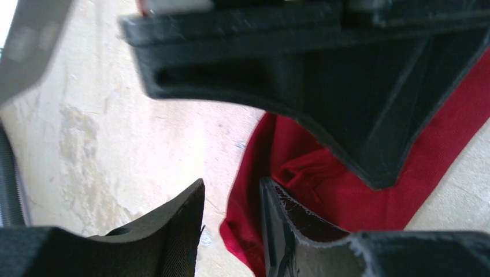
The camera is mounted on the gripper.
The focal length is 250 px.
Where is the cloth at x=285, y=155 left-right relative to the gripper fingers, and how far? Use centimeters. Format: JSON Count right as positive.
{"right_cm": 2.9}
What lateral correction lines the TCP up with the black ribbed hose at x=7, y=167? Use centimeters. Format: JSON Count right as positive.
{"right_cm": -36.5}
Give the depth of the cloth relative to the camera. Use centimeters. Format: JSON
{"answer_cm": 14.6}
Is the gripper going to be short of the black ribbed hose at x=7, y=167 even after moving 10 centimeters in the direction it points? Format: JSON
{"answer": true}
